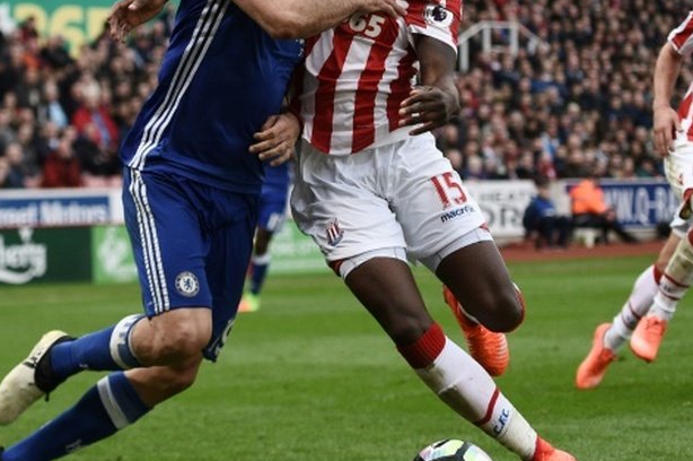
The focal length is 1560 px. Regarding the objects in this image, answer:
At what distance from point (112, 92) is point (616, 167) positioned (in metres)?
10.5

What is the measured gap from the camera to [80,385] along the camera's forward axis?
476 inches

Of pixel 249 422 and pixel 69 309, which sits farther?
pixel 69 309

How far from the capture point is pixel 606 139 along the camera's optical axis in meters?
32.0

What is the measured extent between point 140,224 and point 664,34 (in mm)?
31259

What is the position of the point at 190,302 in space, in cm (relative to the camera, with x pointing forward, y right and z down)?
(615, -61, 28)

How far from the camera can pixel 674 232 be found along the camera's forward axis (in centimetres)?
1024

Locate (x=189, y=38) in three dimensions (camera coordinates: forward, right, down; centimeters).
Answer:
(627, -63, -77)

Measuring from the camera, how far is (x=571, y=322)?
15018 millimetres

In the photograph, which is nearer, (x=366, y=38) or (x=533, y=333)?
(x=366, y=38)

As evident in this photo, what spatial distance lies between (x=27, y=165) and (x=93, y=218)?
4.25 ft

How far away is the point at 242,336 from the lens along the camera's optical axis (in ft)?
48.9

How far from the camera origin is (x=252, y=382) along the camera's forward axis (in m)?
11.5

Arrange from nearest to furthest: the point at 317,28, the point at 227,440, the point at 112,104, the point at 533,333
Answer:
1. the point at 317,28
2. the point at 227,440
3. the point at 533,333
4. the point at 112,104

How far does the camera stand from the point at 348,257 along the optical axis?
254 inches

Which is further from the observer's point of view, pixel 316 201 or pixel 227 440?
pixel 227 440

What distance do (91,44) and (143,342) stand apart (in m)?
22.6

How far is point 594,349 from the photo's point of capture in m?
10.00

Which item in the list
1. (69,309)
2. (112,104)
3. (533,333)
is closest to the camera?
(533,333)

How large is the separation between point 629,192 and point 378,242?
2432 cm

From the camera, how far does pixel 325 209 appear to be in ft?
21.8

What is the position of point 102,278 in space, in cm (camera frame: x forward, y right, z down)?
(2351, -365, 72)

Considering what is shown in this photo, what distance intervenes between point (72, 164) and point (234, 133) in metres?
18.6
